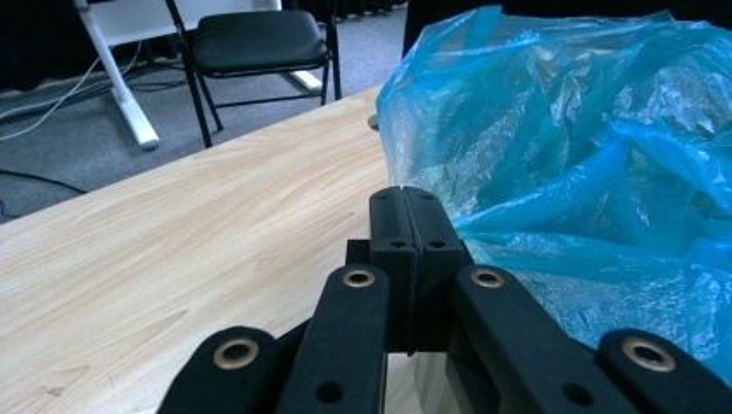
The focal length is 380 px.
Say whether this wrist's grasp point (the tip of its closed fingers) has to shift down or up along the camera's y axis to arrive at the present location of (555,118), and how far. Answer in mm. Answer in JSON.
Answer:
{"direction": "up", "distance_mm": 48}

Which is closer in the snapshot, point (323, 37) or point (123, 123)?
point (323, 37)

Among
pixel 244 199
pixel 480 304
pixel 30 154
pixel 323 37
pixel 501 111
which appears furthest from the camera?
pixel 30 154

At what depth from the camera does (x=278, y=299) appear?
1.030 ft

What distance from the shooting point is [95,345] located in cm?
28.0

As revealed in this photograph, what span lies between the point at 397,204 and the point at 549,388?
0.208 feet

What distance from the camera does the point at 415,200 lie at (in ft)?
0.349

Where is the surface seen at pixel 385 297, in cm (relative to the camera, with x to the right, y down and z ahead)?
(0.4, 1.6, 6.7)

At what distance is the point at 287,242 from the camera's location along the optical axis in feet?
1.170

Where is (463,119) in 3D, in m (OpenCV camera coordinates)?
(0.043, -0.039, 0.167)

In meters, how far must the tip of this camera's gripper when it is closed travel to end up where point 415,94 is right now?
0.082

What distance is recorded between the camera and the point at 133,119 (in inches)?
58.33

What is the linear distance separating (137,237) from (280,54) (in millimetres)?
823

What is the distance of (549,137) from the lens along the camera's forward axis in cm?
16.9

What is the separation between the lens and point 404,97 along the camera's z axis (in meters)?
0.171

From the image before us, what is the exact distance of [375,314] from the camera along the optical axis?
0.063m

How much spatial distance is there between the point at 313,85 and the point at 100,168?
0.908 m

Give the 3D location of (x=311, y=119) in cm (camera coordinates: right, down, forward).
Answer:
(-7.3, -11.8, 50.5)

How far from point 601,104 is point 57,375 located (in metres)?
0.380

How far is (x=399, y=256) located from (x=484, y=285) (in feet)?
0.058

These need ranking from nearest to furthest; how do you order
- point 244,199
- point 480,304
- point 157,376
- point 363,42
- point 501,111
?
point 480,304, point 501,111, point 157,376, point 244,199, point 363,42

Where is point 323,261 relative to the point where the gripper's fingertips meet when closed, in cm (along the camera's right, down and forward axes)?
(-4.8, 4.2, 23.0)

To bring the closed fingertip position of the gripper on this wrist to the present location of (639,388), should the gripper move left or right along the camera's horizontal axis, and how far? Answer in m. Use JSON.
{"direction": "right", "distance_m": 0.027}

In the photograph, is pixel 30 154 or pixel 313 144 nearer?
pixel 313 144

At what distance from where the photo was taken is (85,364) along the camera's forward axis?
0.270 m

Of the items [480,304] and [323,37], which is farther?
[323,37]
